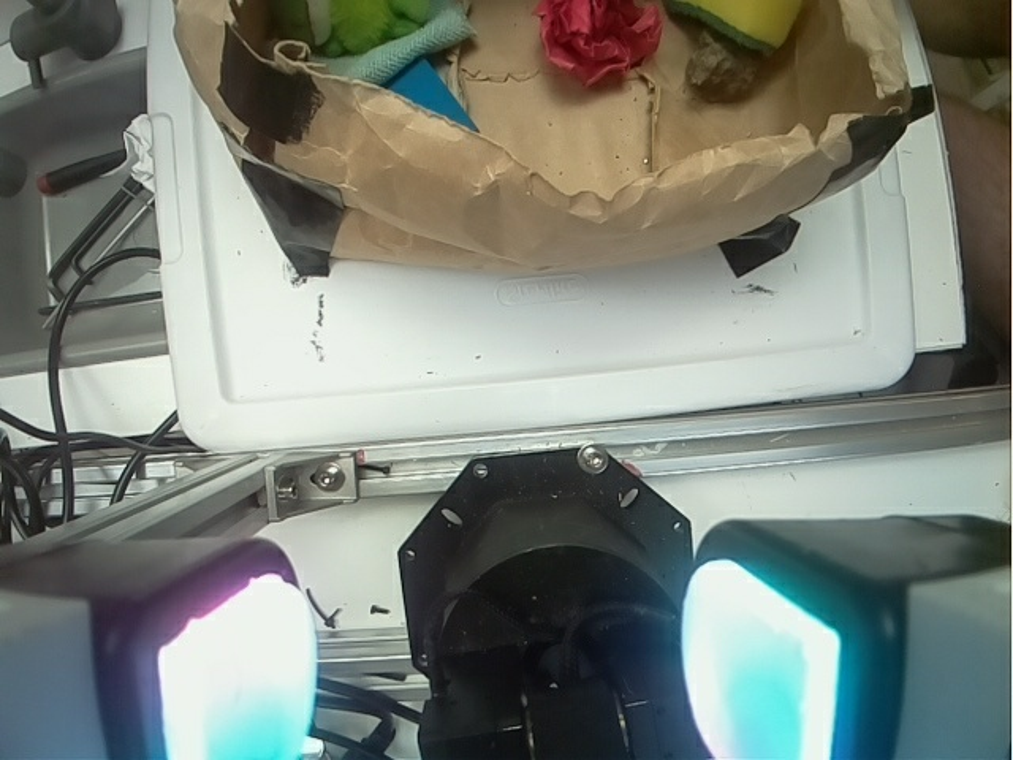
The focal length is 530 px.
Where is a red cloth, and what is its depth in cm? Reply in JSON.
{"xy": [592, 38], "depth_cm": 24.7}
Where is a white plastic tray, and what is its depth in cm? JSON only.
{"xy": [374, 352], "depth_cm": 30.8}
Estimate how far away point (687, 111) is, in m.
0.277
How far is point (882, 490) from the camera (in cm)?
29.6
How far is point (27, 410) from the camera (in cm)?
36.0
